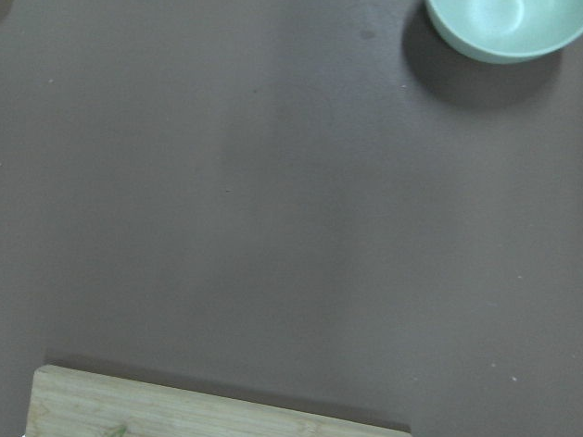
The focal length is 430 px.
The spot at pixel (416, 368) lies at roughly 14in from the camera.
From the viewpoint of this photo, the spot at pixel (516, 300) is 14in away.
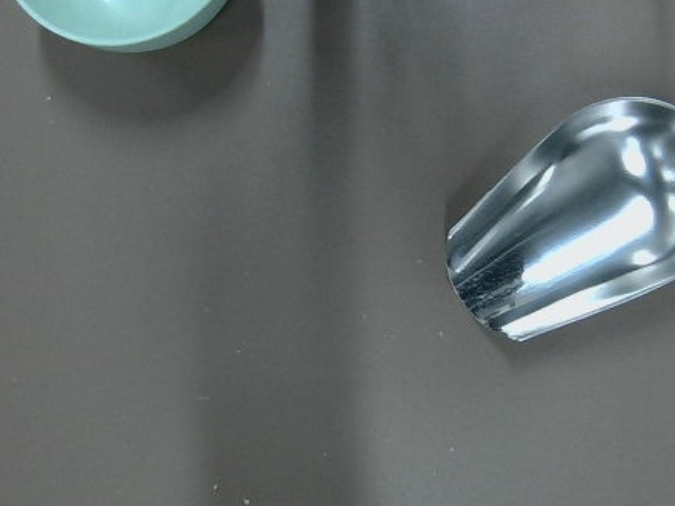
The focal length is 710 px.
The spot at pixel (168, 80) lies at roughly 17in from the camera.
From the viewpoint of this photo, the spot at pixel (269, 68) is 17in away.
